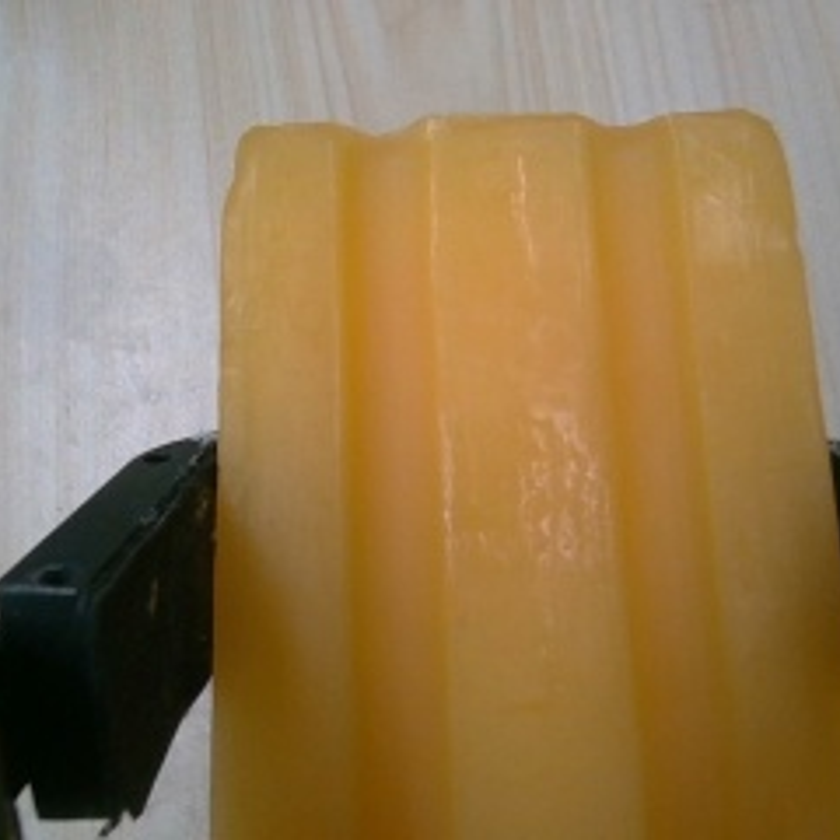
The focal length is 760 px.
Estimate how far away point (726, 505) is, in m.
0.077
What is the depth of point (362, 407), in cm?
8.0
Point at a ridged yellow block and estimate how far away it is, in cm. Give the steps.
Pixel: (540, 656)
Edge pixels: (222, 476), (827, 476)
Size in pixels = 827 − 222 = 605 px
True size ≈ 6.3 cm
Distance from the camera = focal length × true size / size in pixels = 760 × 6.3 / 605 = 7.9 cm
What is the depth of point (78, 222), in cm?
18.8
